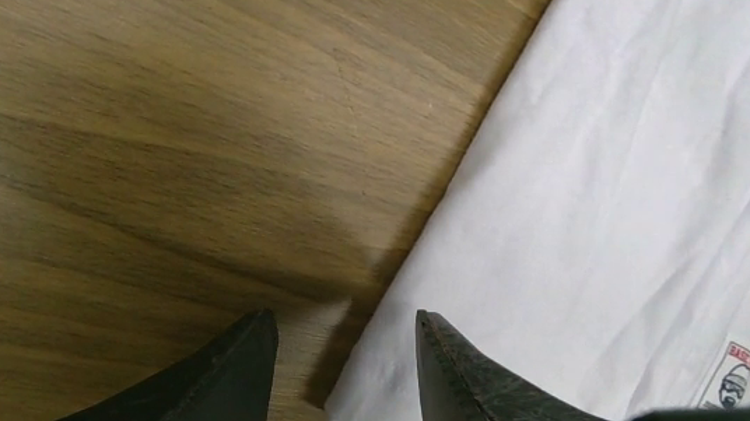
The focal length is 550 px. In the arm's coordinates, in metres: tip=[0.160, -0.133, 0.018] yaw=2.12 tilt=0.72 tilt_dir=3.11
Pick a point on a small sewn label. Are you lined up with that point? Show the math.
Small sewn label: at (740, 364)
Spot straight below the gripper: (330, 310)
Offset right in the image ≈ 0.203 m
Offset up in the image ≈ -0.062 m
Image right, in the arm's axes = (cos(yaw), sin(yaw)) = (cos(2.12), sin(2.12)) = (-0.522, 0.853)
Image up, in the arm's axes = (-sin(yaw), cos(yaw)) = (-0.853, -0.522)
Move = offset right × image right + offset up × image up = 0.203 × (-0.522, 0.853) + (-0.062) × (-0.853, -0.522) = (-0.053, 0.206) m
Goal = tip + move = (0.160, -0.133) + (-0.053, 0.206) = (0.107, 0.073) m
Length of the move = √((-0.053)² + 0.206²) = 0.213 m
Lined up (within 0.02 m)? 0.213 ≥ 0.02, so no
